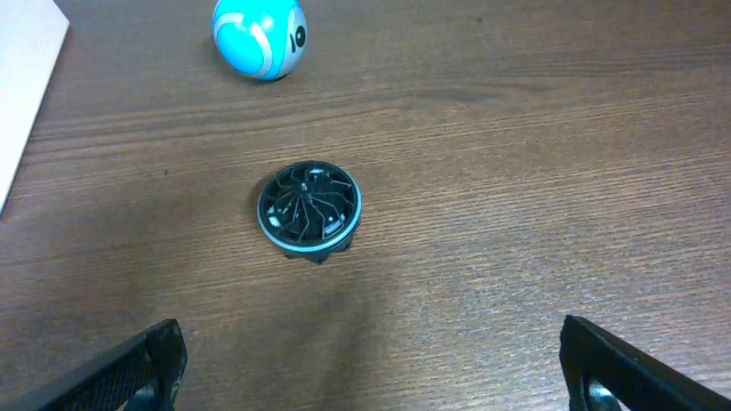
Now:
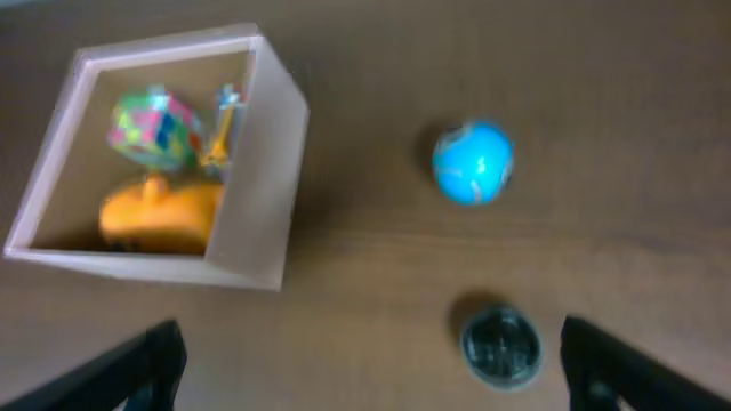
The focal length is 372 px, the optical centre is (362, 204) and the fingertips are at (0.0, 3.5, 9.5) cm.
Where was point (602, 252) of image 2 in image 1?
[413, 108]
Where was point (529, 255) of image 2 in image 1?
[340, 123]
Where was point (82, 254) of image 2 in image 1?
out of view
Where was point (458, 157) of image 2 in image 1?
[234, 1]
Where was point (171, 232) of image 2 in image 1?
out of view
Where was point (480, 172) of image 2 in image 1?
[267, 26]
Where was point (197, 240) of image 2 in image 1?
out of view
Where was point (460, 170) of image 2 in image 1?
[240, 14]
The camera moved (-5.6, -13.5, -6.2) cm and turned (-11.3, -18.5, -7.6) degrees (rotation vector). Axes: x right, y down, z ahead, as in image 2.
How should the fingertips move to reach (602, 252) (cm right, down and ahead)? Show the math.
In image 1: (413, 108)
Lens distortion: small
Corrected for the turn = (413, 108) rotated by (11.3, 18.5, 7.6) degrees = (577, 26)
Shift in y = 26 - 252 = -226 px
Pixels from centre = 26 - 204 = -178 px
Depth = (focal length * move down - pixels from centre * move ahead) / shift = (372 * (-13.5) - (-178) * (-6.2)) / (-226) = (-5022 - 1103.6) / (-226) = -6125.6 / (-226) = 27.1 cm
Right of the camera: about 17.7 cm
Down from the camera: about 3.6 cm
From the fingertips = (right, down, depth) - fingertips = (17.7, 3.6, 27.1) - (0.0, 3.5, 9.5) = (17.7, 0.1, 17.6) cm
Would closing now pinch that exact spot? no
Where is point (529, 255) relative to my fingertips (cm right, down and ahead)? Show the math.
In image 1: (340, 123)
Lens distortion: small
Corrected for the turn = (340, 123) rotated by (11.3, 18.5, 7.6) degrees = (483, 42)
Shift in y = 42 - 255 = -213 px
Pixels from centre = 42 - 204 = -162 px
Depth = (focal length * move down - pixels from centre * move ahead) / shift = (372 * (-13.5) - (-162) * (-6.2)) / (-213) = (-5022 - 1004.4) / (-213) = -6026.4 / (-213) = 28.3 cm
Right of the camera = (x - centre x) * depth / focal length = (529 - 362) * 28.3 / 372 = 12.7 cm
Down from the camera = (y - centre y) * depth / focal length = (255 - 204) * 28.3 / 372 = 3.9 cm
From the fingertips = (right, down, depth) - fingertips = (12.7, 3.9, 28.3) - (0.0, 3.5, 9.5) = (12.7, 0.4, 18.8) cm
Would closing now pinch that exact spot? no
